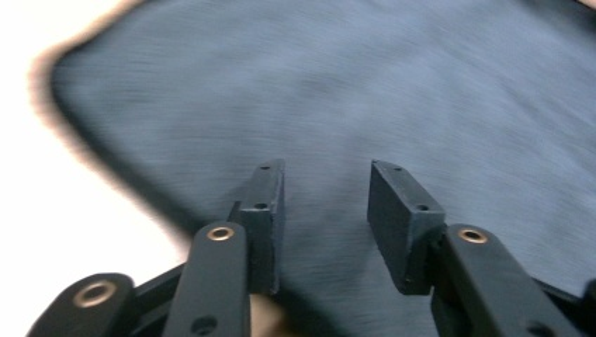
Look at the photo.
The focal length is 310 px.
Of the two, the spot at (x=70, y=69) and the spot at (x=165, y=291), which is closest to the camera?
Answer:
the spot at (x=165, y=291)
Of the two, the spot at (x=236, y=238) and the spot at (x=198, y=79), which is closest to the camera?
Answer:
the spot at (x=236, y=238)
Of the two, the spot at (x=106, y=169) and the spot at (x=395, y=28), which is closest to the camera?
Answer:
the spot at (x=106, y=169)
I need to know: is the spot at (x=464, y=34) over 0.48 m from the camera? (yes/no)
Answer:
no
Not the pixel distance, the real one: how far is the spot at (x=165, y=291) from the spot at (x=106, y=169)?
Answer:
0.061 m
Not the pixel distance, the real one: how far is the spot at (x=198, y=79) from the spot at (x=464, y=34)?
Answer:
0.197 m
